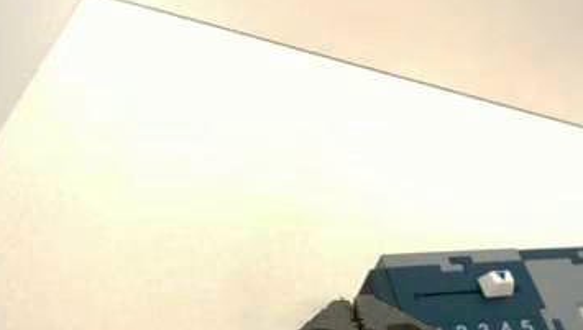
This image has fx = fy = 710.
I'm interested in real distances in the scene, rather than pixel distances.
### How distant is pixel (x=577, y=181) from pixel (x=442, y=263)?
281 millimeters

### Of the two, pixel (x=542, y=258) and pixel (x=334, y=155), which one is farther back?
pixel (x=334, y=155)

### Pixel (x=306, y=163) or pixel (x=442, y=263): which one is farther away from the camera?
pixel (x=306, y=163)

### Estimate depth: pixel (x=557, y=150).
692 millimeters

